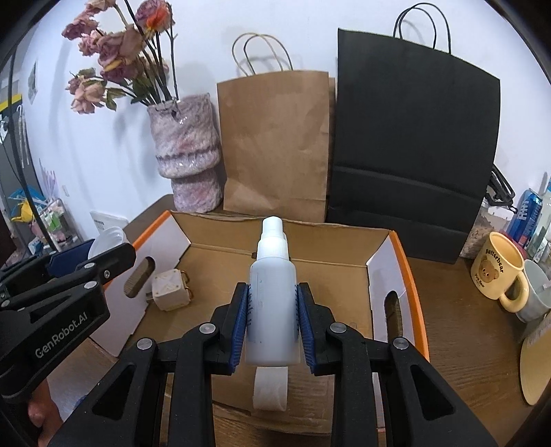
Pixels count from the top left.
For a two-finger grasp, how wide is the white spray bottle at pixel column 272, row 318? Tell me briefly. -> 1.0 inches, roughly.
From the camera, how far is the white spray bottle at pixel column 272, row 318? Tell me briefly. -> About 3.8 inches from the camera.
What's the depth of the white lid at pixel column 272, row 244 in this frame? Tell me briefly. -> It's about 5.1 inches away.
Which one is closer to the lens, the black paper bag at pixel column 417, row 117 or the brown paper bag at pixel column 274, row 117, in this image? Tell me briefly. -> The black paper bag is closer.
